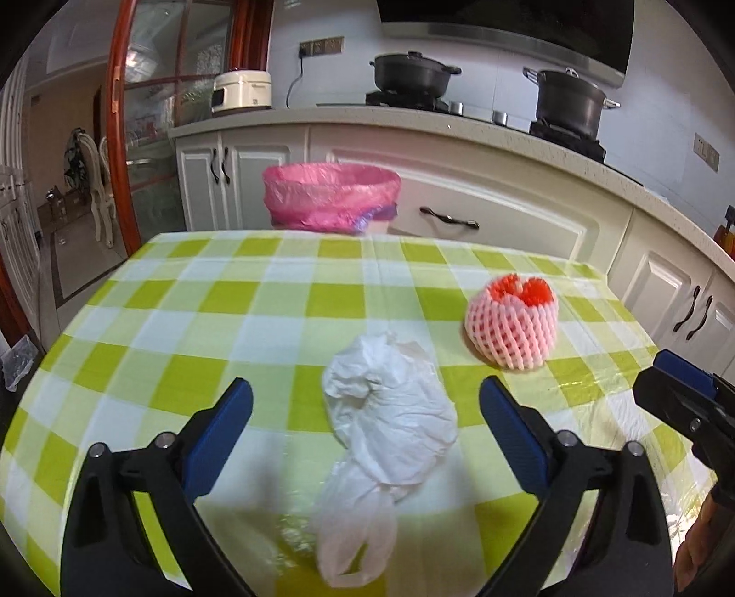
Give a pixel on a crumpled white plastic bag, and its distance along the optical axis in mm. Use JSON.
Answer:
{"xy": [391, 427], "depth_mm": 120}

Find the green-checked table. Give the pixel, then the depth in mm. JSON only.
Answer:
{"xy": [183, 321], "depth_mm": 234}

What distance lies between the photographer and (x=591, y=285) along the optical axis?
0.37 meters

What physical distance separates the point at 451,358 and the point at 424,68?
2.466ft

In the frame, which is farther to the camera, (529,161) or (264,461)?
(529,161)

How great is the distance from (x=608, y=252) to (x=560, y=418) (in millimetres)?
437

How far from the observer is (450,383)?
20.6 centimetres

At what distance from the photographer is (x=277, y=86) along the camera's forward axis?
110.3cm

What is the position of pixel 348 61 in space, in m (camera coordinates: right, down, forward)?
(-0.079, -1.061, 0.910)

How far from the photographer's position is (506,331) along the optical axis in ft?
0.66

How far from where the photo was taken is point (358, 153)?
0.57 meters

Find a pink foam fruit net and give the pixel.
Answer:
(510,326)

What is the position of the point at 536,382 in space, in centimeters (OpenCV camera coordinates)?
(14.8, 7.0, 20.8)

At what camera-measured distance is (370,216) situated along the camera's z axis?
41.0 centimetres

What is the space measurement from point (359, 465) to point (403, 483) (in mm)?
23

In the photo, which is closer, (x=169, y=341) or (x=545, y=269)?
(x=169, y=341)

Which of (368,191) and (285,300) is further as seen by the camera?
(368,191)

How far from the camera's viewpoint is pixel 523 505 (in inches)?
4.87

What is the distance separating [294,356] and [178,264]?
0.24 metres

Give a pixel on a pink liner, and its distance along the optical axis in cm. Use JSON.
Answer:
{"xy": [331, 197], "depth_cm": 38.5}

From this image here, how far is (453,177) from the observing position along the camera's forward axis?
50.8 centimetres
